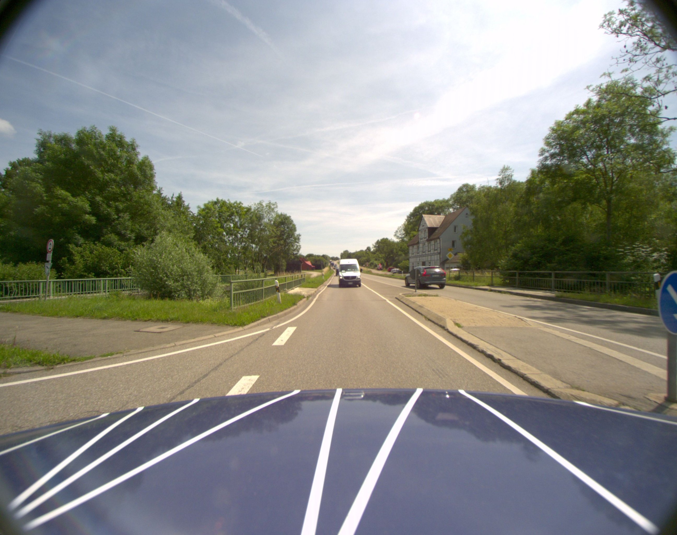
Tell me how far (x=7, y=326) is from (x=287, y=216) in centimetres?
3927

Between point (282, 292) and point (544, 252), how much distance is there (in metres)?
17.0

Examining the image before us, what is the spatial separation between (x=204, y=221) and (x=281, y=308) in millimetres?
26595

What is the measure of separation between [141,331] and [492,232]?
30.5 metres

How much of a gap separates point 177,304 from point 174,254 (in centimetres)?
385

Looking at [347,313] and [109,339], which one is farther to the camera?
[347,313]

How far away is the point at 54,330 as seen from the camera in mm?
6572

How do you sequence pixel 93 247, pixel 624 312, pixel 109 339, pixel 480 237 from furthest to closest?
pixel 480 237 → pixel 93 247 → pixel 624 312 → pixel 109 339

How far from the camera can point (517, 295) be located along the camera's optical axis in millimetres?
12179

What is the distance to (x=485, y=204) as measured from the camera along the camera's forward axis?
27.8m

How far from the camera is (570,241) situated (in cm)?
1547

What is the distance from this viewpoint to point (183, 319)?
7202 millimetres

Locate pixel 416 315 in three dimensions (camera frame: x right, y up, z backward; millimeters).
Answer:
(2659, -1564, -8226)

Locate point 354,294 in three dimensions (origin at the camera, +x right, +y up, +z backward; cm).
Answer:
(99, -158, -1575)

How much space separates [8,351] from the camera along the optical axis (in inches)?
166

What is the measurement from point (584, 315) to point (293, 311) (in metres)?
9.78

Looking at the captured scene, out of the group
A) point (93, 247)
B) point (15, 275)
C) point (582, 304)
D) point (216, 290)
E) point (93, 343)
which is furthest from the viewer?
point (93, 247)

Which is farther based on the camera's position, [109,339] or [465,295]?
[465,295]

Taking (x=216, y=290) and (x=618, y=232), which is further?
(x=618, y=232)

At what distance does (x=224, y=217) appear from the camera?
3381 centimetres

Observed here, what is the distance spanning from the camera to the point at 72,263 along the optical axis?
17.3 metres

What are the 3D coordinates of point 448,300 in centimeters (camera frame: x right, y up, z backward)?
(522, -146, -1140)

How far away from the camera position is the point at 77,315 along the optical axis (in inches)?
316
